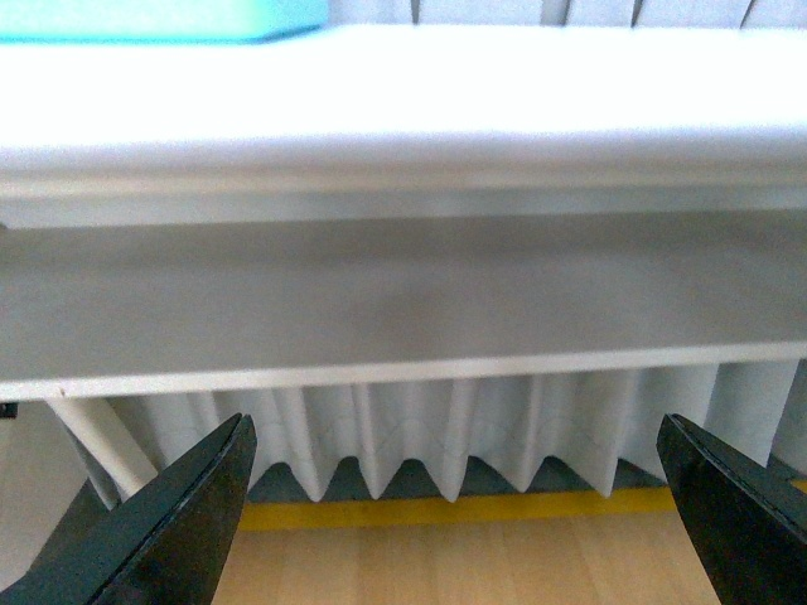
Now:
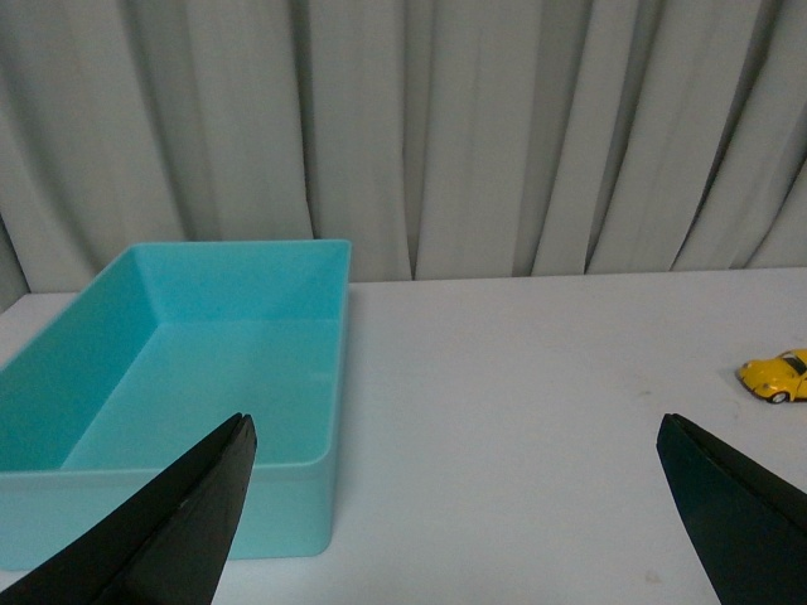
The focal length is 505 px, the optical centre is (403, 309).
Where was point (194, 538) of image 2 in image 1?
on the gripper
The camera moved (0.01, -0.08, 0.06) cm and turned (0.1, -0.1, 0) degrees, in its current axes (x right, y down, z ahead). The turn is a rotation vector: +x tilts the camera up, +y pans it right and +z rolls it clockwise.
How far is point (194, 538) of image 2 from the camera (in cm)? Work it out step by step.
In image 1: it moves with the camera, so can't triangulate
Depth ≈ 7.7 cm
